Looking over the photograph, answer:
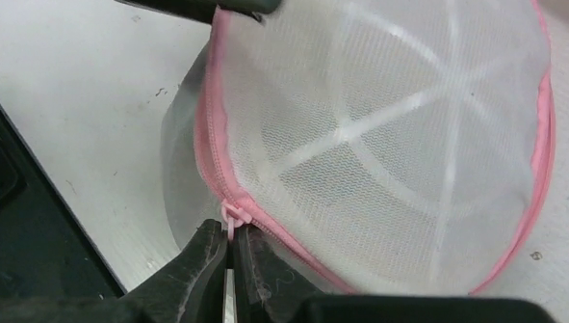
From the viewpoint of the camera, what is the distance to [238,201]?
0.428ft

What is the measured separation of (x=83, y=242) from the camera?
280 mm

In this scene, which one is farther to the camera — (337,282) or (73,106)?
(73,106)

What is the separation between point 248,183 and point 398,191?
2.02 inches

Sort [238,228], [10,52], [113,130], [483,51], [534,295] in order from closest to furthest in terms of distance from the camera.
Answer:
[238,228] < [483,51] < [534,295] < [113,130] < [10,52]

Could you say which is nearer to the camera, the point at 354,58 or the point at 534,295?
the point at 354,58

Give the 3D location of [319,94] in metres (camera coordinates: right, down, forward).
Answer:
(0.011, -0.022, 0.141)

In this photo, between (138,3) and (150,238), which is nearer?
(138,3)

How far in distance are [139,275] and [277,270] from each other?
201 mm

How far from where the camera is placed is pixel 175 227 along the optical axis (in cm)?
26.5

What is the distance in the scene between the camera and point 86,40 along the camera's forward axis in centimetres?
35.4

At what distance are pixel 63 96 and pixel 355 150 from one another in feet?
0.942

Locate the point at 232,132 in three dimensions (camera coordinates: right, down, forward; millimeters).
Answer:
(-17, -9, 136)

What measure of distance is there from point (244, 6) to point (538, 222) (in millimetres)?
227

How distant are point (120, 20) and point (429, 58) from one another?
29.6 cm

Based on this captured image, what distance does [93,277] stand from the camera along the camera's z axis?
26.8cm

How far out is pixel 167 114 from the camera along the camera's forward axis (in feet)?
1.015

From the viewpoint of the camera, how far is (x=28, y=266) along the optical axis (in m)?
0.275

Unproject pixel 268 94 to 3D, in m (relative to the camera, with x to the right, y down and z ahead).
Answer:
(-0.006, -0.022, 0.140)

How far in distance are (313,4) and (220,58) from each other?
0.037 meters

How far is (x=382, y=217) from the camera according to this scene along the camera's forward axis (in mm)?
146

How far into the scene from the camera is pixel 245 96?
0.138 metres

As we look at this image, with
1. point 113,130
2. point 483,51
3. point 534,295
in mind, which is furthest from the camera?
point 113,130
